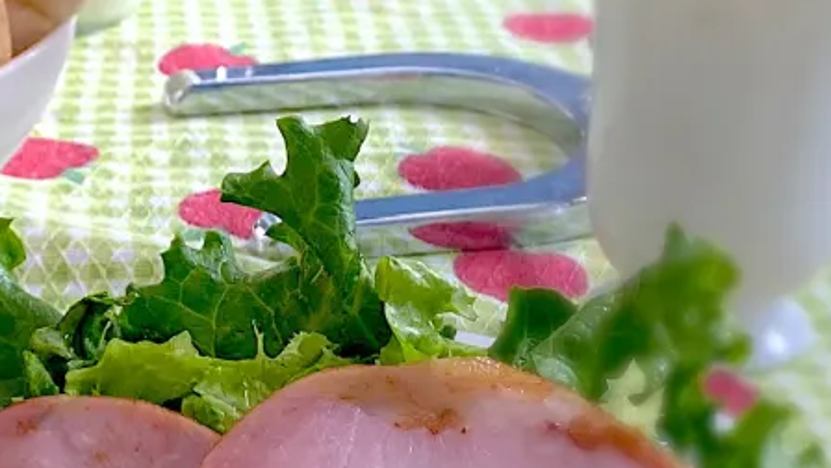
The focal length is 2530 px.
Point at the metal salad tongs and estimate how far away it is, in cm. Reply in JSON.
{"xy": [425, 88], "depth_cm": 56.6}
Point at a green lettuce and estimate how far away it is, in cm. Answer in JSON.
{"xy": [384, 320], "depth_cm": 43.3}
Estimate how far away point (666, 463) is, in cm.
38.0
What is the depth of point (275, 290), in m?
0.444
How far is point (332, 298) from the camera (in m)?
0.439
